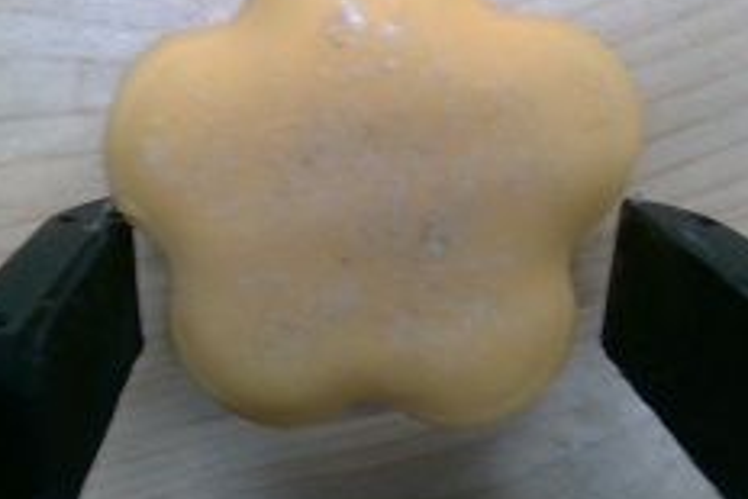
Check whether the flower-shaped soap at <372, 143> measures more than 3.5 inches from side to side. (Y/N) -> N
